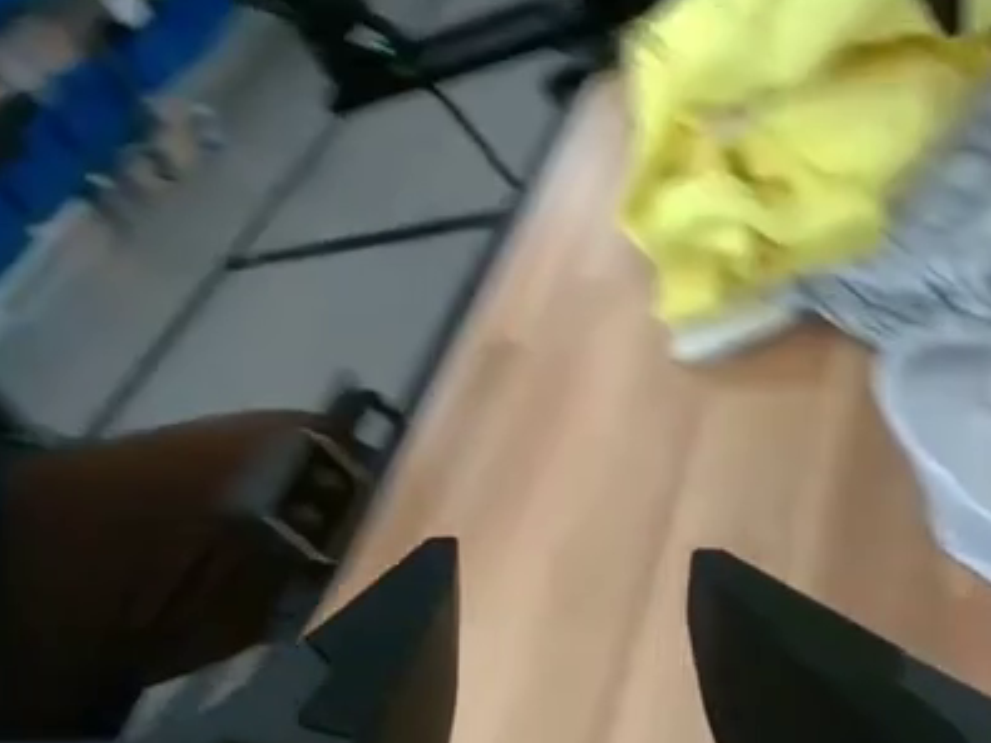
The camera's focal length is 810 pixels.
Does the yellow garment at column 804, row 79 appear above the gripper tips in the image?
Yes
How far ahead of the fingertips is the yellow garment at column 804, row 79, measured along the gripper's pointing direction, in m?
0.227 meters
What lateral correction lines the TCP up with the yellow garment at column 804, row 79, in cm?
Right: 10.1 centimeters
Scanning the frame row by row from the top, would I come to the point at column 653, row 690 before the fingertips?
No
